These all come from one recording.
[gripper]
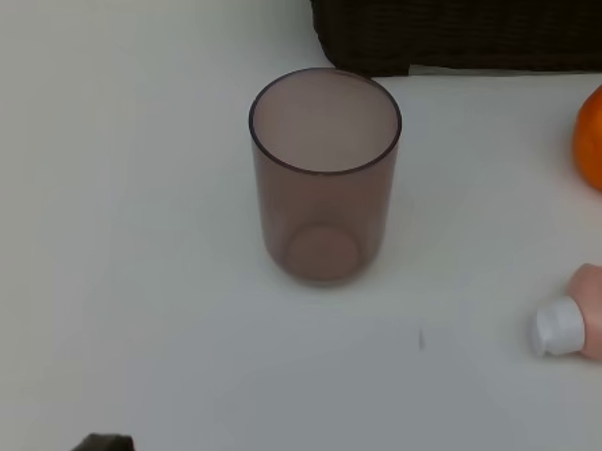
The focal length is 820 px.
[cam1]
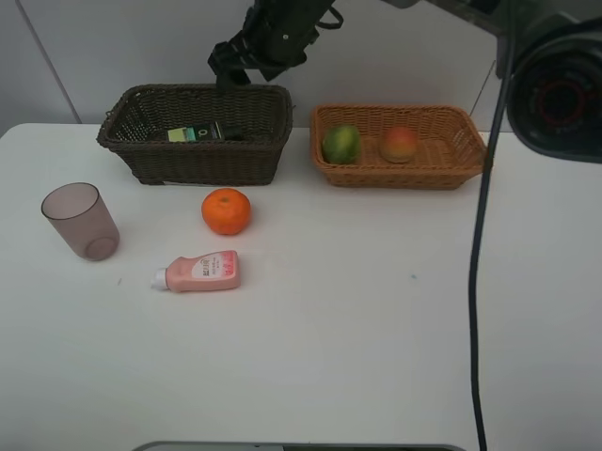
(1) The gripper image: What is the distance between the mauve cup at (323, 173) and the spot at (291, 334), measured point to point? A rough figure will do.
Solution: 11 cm
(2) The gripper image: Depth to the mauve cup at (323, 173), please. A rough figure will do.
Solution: 36 cm
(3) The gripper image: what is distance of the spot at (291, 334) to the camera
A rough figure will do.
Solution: 43 cm
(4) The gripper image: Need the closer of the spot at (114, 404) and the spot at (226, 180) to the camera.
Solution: The spot at (114, 404)
